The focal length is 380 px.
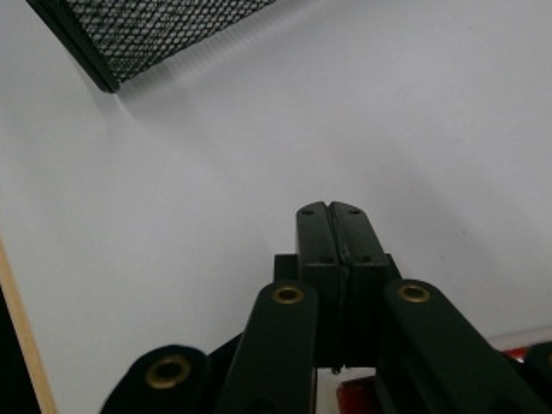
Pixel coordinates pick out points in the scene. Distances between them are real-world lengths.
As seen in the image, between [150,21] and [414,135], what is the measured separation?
0.119 m

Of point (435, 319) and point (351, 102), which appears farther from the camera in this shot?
point (351, 102)

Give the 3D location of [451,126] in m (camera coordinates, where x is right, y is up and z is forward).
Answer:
(0.074, 0.034, 0.155)

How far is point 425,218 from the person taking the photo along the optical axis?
142 millimetres

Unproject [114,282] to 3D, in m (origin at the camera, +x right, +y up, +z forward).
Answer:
(-0.063, -0.029, 0.150)

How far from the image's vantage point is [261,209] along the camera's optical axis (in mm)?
152

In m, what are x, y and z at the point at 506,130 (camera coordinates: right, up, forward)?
(0.097, 0.032, 0.152)

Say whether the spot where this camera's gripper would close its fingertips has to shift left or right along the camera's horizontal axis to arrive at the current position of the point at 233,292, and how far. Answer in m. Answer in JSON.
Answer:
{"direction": "left", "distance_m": 0.031}

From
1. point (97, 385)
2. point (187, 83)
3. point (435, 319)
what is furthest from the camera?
point (187, 83)

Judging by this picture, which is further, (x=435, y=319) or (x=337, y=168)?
(x=337, y=168)

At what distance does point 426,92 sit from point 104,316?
0.162 meters

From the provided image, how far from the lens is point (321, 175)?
153 millimetres

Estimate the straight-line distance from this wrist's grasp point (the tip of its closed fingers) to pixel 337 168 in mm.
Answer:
48

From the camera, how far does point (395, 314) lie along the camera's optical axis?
0.065 m

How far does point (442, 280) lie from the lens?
134mm

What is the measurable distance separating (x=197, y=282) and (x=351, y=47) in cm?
12.5

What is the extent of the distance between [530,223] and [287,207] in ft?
0.309

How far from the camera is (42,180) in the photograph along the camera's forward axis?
0.542 ft

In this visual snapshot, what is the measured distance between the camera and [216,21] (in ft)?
0.579

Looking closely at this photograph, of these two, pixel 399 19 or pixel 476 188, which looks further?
pixel 399 19

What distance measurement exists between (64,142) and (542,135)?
20.6 cm

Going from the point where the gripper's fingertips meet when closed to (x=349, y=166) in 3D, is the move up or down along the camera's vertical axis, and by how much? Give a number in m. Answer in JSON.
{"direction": "up", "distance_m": 0.023}

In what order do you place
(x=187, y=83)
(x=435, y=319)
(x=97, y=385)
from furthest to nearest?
(x=187, y=83) > (x=97, y=385) > (x=435, y=319)

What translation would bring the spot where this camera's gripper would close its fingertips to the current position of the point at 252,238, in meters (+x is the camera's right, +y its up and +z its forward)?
(-0.024, -0.006, 0.037)

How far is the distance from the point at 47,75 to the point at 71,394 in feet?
0.467

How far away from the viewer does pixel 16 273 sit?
0.507 ft

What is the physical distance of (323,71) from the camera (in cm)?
17.0
